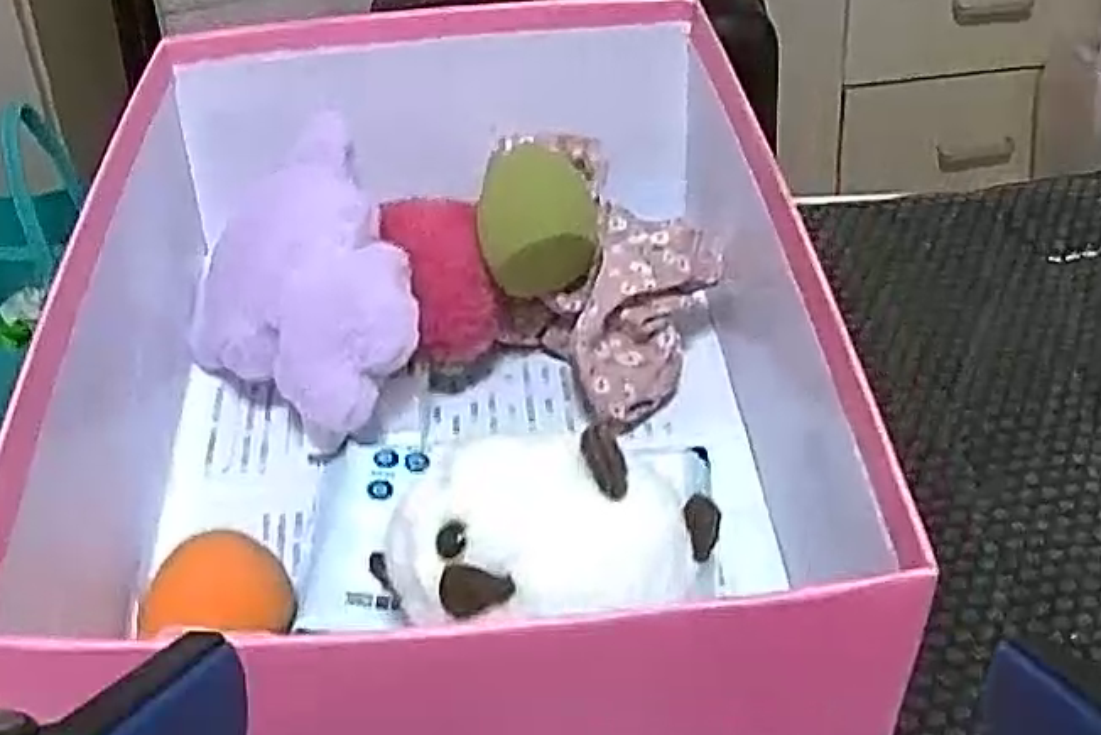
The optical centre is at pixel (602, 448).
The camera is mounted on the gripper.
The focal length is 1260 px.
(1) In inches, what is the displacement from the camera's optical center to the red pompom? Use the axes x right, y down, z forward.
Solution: [-2.0, -0.8, 16.4]
